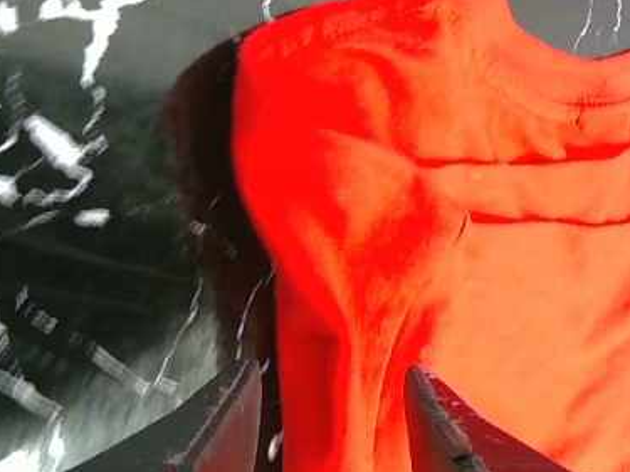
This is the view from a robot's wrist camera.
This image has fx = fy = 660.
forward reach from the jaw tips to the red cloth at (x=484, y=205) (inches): 3
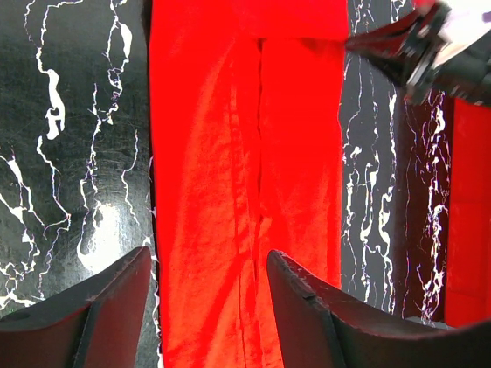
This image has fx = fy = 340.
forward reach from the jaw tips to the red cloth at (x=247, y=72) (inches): 10
